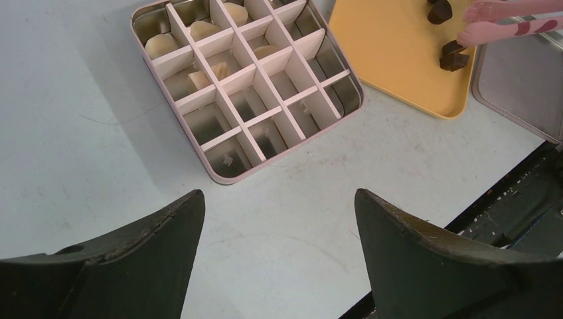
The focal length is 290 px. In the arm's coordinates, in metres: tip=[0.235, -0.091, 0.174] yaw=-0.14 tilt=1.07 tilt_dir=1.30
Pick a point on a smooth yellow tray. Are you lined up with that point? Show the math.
Smooth yellow tray: pixel (388, 36)
Spot straight below the gripper: (245, 202)
Gap right in the image: about 0.193 m
Gap up in the image: about 0.227 m
Image right, in the arm's axes = (cos(yaw), sin(yaw)) = (cos(-0.14), sin(-0.14)) = (0.990, -0.140)
Image up, in the arm's axes = (-sin(yaw), cos(yaw)) = (0.140, 0.990)
Move = gap right * image right + gap up * image up = 0.193 * (0.990, -0.140) + 0.227 * (0.140, 0.990) = (0.223, 0.198) m
New position = tip + move = (0.235, -0.091) + (0.223, 0.198) = (0.458, 0.107) m
Distance to move = sqrt(0.223^2 + 0.198^2) = 0.298 m
Lined up (within 0.02 m)? 0.298 >= 0.02, so no
